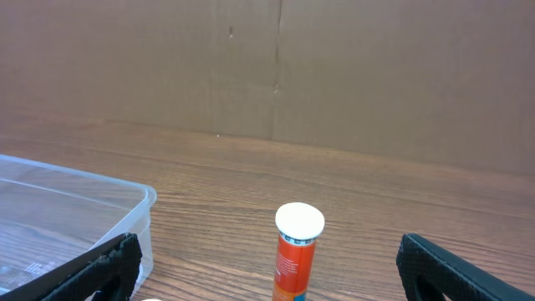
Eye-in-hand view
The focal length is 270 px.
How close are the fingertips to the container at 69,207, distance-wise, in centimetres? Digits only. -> 32.5
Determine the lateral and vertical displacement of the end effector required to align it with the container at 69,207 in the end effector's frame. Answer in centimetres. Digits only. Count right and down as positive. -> -23.4, 12.5
